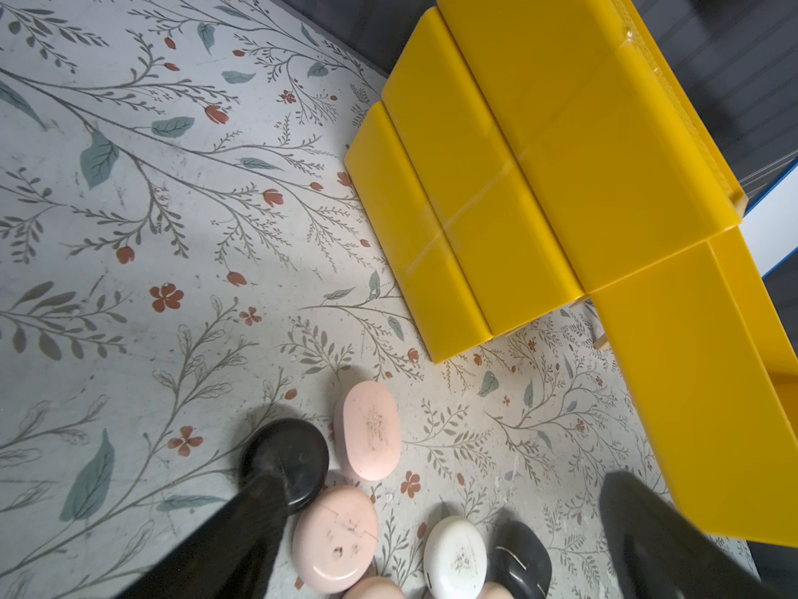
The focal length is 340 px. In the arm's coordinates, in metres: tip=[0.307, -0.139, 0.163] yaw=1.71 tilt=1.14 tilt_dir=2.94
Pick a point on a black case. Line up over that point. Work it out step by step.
Black case: at (294, 455)
Where the gripper would land: (300, 508)
Offset right in the image ≈ -0.011 m
Offset up in the image ≈ 0.025 m
Image right, in the arm's axes = (cos(yaw), sin(yaw)) = (cos(1.71), sin(1.71)) = (-0.139, 0.990)
Image up, in the arm's axes = (-sin(yaw), cos(yaw)) = (-0.990, -0.139)
Move = offset right * image right + offset up * image up = -0.011 * (-0.139, 0.990) + 0.025 * (-0.990, -0.139) = (-0.023, -0.014) m
Target = tip + move = (0.307, -0.139) + (-0.023, -0.014) = (0.284, -0.153) m
Distance to move = sqrt((-0.023)^2 + (-0.014)^2) = 0.027 m
Lined up to begin with (within 0.02 m)? 0.027 >= 0.02, so no
